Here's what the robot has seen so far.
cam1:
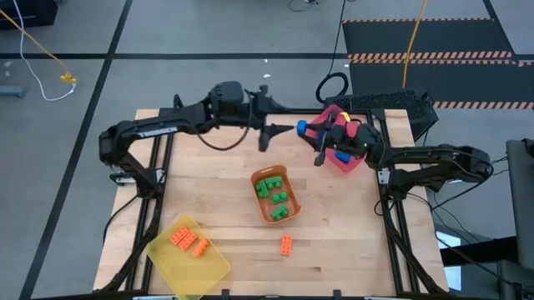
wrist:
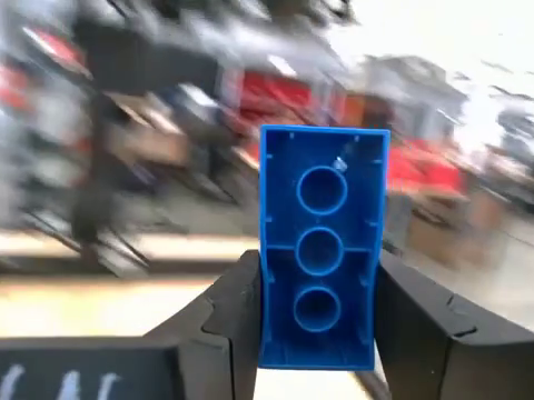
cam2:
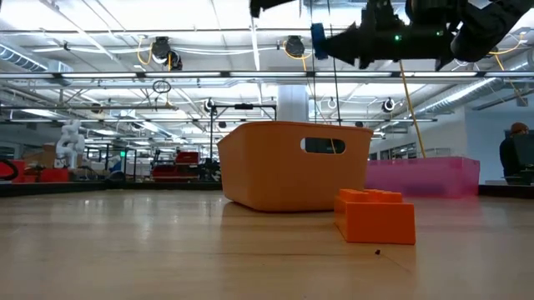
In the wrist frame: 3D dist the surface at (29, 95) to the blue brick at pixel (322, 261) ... 3.1 m.
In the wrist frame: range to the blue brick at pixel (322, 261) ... 0.1 m.
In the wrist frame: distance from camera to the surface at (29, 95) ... 2.6 m.
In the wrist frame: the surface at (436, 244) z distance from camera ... 3.4 m.
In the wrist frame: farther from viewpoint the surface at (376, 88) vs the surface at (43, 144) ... The surface at (376, 88).
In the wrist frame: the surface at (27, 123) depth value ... 2.6 m.
